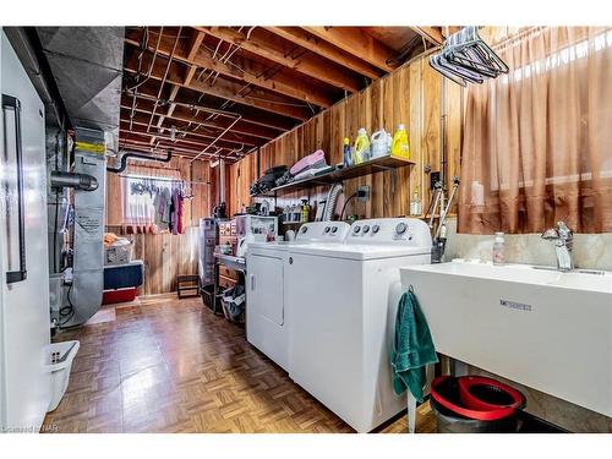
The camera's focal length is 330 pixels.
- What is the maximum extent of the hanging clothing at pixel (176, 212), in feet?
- around 1.8 feet
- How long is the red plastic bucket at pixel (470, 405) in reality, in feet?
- Approximately 1.1 feet.
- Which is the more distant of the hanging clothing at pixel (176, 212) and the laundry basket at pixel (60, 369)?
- The hanging clothing is the more distant one.
